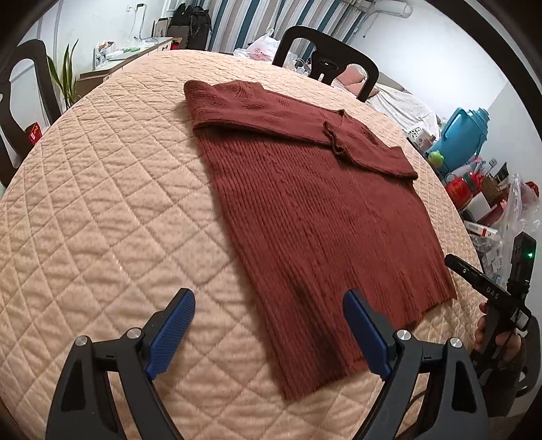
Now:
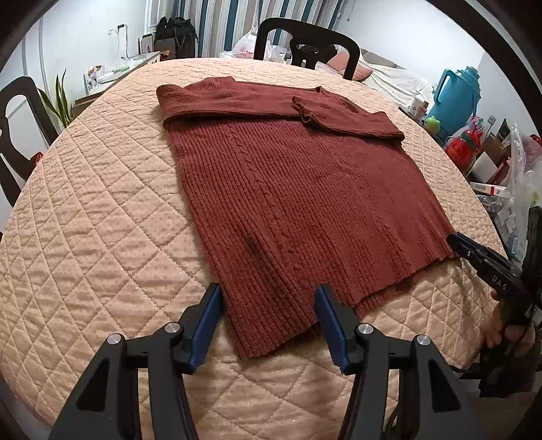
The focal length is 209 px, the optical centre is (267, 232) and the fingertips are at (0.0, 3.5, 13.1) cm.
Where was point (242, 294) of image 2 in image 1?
[290, 341]
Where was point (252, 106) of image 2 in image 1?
[287, 125]
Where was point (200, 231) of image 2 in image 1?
[250, 276]
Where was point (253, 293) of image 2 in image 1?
[300, 340]
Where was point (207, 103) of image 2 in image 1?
[242, 113]
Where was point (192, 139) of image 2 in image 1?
[228, 155]
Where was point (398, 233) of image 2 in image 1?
[411, 280]
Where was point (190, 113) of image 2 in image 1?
[226, 122]
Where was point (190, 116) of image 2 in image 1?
[225, 126]
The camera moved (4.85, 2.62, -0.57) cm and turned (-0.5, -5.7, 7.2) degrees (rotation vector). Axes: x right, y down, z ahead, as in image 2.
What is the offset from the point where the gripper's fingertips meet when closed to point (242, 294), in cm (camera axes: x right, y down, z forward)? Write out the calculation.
In image 1: (290, 341)
Lens distortion: large, but it mostly cancels out here
With the camera's turn undone = (290, 341) rotated by (0.5, 5.7, -7.2) degrees = (325, 336)
Shift in x = 325 - 242 = 83 px
Pixels from centre = 325 - 267 = 58 px
Depth = (focal length * move right - pixels from centre * move ahead) / shift = (209 * 4.85 - 58 * (-0.57)) / 83 = (1013.65 - (-33.06)) / 83 = 1046.71 / 83 = 12.6 cm
Right of the camera = (x - centre x) * depth / focal length = (242 - 267) * 12.6 / 209 = -1.5 cm
Down from the camera = (y - centre y) * depth / focal length = (294 - 232) * 12.6 / 209 = 3.7 cm
From the fingertips = (right, down, depth) - fingertips = (-1.5, 3.7, 12.6) - (0.0, 3.5, 13.1) = (-1.5, 0.2, -0.5) cm
Between the fingers? yes
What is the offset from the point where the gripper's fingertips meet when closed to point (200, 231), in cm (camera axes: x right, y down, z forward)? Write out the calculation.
In image 1: (250, 276)
Lens distortion: small
With the camera's turn undone = (250, 276) rotated by (0.5, 5.7, -7.2) degrees = (276, 274)
Shift in x = 276 - 200 = 76 px
Pixels from centre = 276 - 267 = 9 px
Depth = (focal length * move right - pixels from centre * move ahead) / shift = (209 * 4.85 - 9 * (-0.57)) / 76 = (1013.65 - (-5.13)) / 76 = 1018.78 / 76 = 13.4 cm
Right of the camera: about -4.5 cm
Down from the camera: about -0.1 cm
From the fingertips = (right, down, depth) - fingertips = (-4.5, -0.1, 13.4) - (0.0, 3.5, 13.1) = (-4.5, -3.6, 0.3) cm
Between the fingers? no
